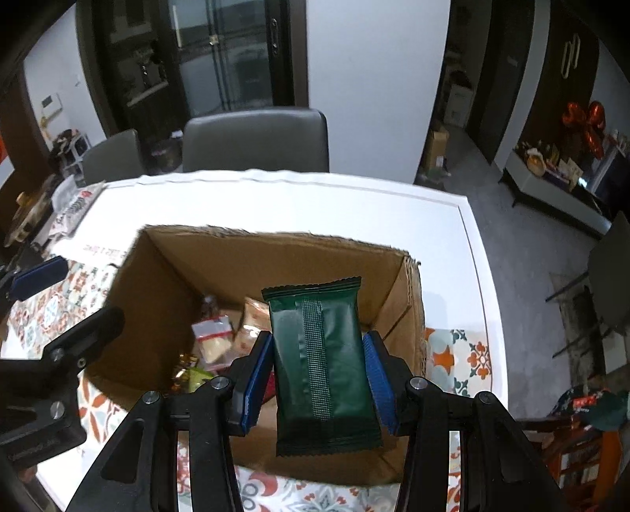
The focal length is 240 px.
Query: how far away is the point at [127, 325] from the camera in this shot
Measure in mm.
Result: 163
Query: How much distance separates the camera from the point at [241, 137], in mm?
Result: 470
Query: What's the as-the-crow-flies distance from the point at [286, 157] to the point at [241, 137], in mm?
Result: 120
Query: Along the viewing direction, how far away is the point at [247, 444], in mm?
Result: 141
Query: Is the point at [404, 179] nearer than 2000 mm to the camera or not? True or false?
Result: True.
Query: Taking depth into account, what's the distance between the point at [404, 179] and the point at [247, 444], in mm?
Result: 1396
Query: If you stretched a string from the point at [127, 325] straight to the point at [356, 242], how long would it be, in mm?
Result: 207
